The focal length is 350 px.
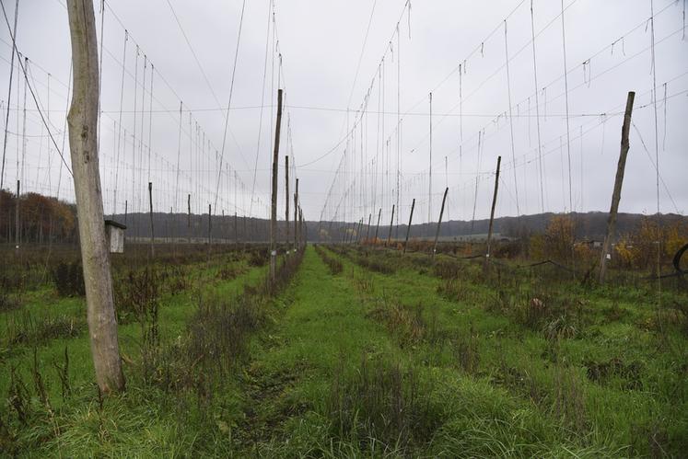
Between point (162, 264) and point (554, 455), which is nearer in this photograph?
point (554, 455)

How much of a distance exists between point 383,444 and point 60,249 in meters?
33.6

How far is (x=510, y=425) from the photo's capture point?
2.84m

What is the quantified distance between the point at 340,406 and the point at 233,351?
7.86 feet

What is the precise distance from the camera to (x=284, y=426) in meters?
3.26

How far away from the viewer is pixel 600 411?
11.6ft

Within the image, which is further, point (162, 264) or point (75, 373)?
point (162, 264)

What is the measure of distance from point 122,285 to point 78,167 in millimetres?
8463

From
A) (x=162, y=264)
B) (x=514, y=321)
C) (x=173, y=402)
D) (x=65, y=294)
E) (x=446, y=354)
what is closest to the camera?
(x=173, y=402)

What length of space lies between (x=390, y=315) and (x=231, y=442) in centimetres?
465

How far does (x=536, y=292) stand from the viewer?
866 cm

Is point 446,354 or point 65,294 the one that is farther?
point 65,294

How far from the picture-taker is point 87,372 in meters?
4.32

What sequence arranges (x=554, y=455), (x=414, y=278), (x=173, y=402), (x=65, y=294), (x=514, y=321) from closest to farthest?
(x=554, y=455) → (x=173, y=402) → (x=514, y=321) → (x=65, y=294) → (x=414, y=278)

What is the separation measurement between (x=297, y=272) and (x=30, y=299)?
10.7 meters

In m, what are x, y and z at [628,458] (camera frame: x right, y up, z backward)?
(2.07, -1.67, -2.57)

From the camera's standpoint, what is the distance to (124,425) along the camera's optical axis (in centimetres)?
290

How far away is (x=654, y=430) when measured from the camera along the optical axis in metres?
2.80

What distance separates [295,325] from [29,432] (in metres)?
4.91

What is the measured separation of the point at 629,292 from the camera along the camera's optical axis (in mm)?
9680

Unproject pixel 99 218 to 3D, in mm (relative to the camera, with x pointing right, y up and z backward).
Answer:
(-2245, 102, -3254)

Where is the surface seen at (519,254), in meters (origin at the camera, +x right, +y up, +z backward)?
(12.09, -1.71, -24.31)

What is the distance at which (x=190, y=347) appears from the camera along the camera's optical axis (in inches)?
170
